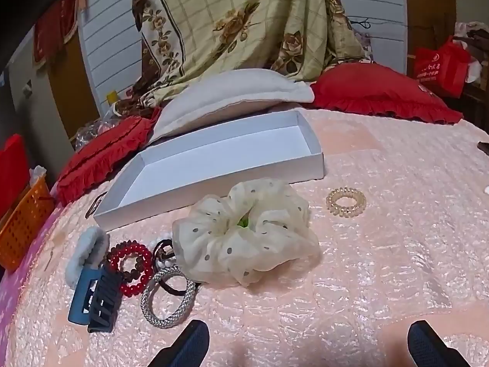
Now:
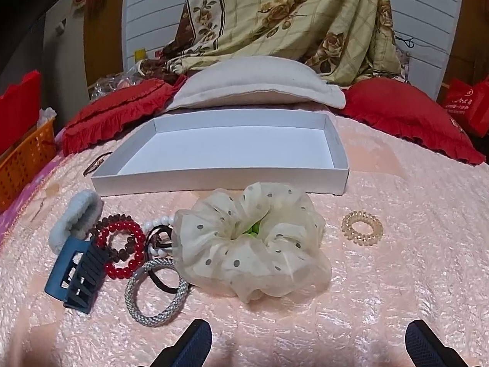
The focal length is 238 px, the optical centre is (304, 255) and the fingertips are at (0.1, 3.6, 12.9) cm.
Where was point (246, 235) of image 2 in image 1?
[235, 227]
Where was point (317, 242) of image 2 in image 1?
[305, 222]
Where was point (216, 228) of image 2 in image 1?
[209, 228]
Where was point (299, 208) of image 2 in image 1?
[283, 196]
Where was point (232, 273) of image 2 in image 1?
[227, 261]
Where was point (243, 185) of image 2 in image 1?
[229, 189]
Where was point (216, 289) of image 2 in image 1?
[220, 282]
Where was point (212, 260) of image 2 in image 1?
[210, 255]
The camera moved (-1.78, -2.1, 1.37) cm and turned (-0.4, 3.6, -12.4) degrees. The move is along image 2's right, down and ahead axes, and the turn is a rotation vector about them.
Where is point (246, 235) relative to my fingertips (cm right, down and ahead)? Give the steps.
Same point in image 1: (235, 227)
Lens distortion: small
Without the rotation = (235, 227) rotated by (0.4, -3.6, 12.4) degrees = (227, 209)
Shift in y = 209 - 235 = -26 px
Pixels from centre = 209 - 255 = -46 px
Depth = (focal length × move down - pixels from centre × move ahead) / shift = (238 × (-2.1) - (-46) × 1.37) / (-26) = (-499.8 - (-63.02)) / (-26) = -436.78 / (-26) = 16.8 cm
Right of the camera = (x - centre x) × depth / focal length = (246 - 304) × 16.8 / 238 = -4.1 cm
Down from the camera = (y - centre y) × depth / focal length = (235 - 255) × 16.8 / 238 = -1.4 cm
From the fingertips = (right, down, depth) - fingertips = (-4.1, -1.4, 16.8) - (0.1, 3.6, 12.9) = (-4.2, -5.0, 3.9) cm
Between the fingers? no
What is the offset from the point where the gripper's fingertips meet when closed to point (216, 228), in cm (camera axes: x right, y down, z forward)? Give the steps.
Same point in image 1: (209, 228)
Lens distortion: too large to triangulate
Depth by eye ≈ 16.3 cm
Right of the camera ≈ -6.4 cm
Down from the camera ≈ -2.0 cm
From the fingertips = (right, down, depth) - fingertips = (-6.4, -2.0, 16.3) - (0.1, 3.6, 12.9) = (-6.5, -5.6, 3.4) cm
Between the fingers? no
